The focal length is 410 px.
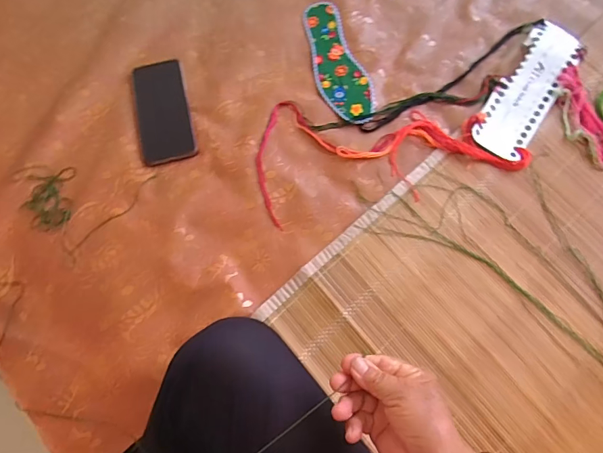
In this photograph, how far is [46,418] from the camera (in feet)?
1.687

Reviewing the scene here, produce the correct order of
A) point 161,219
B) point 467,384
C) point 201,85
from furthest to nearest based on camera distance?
point 201,85 → point 161,219 → point 467,384

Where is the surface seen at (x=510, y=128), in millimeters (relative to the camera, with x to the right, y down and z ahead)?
(308, -144, 598)

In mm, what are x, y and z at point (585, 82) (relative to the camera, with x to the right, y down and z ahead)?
(444, -224, 627)

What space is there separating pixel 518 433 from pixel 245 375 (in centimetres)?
34.9

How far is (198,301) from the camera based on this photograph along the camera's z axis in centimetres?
53.0

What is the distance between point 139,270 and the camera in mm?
542

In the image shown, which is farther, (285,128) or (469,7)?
(469,7)

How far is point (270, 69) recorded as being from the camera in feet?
2.088

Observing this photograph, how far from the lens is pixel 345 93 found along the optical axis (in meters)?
0.612

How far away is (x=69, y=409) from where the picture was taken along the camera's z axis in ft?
1.684

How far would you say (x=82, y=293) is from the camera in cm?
53.9

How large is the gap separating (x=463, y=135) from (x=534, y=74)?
6.08 inches

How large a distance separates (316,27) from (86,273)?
19.30 inches

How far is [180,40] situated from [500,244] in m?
0.563

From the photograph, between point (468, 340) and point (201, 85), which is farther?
point (201, 85)

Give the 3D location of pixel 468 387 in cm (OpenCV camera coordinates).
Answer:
(20.8, 20.0, 50.5)

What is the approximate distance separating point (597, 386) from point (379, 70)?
1.703 ft

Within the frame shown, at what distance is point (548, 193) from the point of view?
0.576 m

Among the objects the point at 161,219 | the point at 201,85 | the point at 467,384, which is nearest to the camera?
the point at 467,384

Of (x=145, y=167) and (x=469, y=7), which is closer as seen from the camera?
(x=145, y=167)

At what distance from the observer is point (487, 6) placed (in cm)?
66.4

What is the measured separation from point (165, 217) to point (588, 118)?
2.059 ft
